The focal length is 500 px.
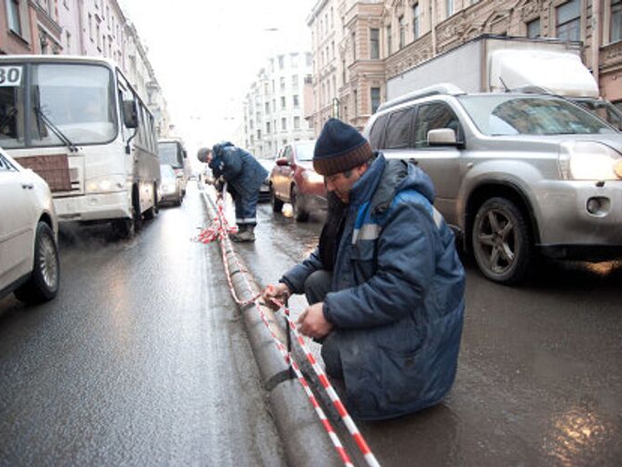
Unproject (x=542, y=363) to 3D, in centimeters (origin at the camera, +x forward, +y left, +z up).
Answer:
(304, -140, -78)

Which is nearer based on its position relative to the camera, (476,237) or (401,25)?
(476,237)

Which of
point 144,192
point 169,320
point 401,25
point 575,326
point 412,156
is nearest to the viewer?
point 575,326

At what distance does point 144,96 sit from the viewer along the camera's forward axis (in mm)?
66708

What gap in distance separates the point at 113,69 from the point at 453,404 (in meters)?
7.98

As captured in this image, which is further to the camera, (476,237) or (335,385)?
(476,237)

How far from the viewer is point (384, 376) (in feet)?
7.18

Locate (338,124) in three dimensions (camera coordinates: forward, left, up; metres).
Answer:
(2.30, -0.13, 0.50)

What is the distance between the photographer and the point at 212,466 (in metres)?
2.22

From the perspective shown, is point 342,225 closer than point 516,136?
Yes

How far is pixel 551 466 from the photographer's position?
2.05 metres

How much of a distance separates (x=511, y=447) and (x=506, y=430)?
139 millimetres

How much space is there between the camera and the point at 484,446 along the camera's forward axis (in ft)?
7.28

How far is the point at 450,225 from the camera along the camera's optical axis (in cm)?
533

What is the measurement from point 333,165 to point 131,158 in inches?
287

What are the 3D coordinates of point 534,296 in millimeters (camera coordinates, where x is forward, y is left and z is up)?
(4309, -1923, -539)

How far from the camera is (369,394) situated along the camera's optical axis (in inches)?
87.5

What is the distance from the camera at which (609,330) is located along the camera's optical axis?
351cm

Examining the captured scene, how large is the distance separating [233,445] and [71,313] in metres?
2.86

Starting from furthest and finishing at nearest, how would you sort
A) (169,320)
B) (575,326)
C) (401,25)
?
(401,25) > (169,320) > (575,326)

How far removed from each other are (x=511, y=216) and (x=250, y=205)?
4.72 metres

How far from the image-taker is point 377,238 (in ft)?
7.23

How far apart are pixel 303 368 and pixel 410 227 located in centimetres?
139
